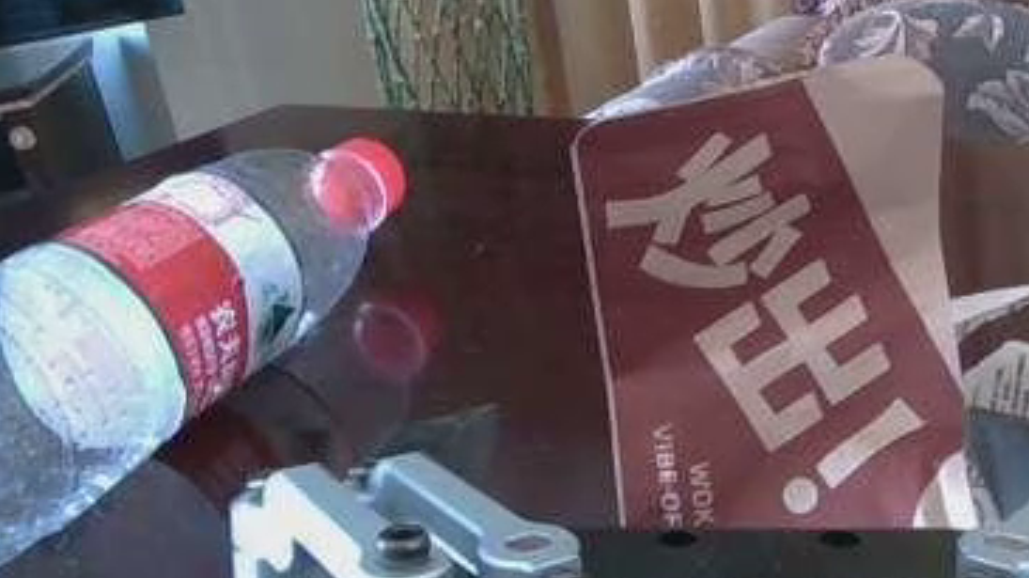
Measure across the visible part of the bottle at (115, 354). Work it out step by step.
True size ≈ 6.1 cm
Edges: (48, 242), (167, 441)
Size in the image = √((167 - 48)² + (441 - 242)²) = 232 px
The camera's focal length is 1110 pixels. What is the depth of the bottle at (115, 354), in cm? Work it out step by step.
Distance = focal length · true size / size in the image = 1110 · 6.1 / 232 = 29.2 cm
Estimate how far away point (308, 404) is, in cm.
32.8
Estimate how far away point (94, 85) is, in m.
2.323
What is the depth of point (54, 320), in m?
0.273
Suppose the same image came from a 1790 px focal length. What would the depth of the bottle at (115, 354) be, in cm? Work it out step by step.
Distance = focal length · true size / size in the image = 1790 · 6.1 / 232 = 47.1 cm
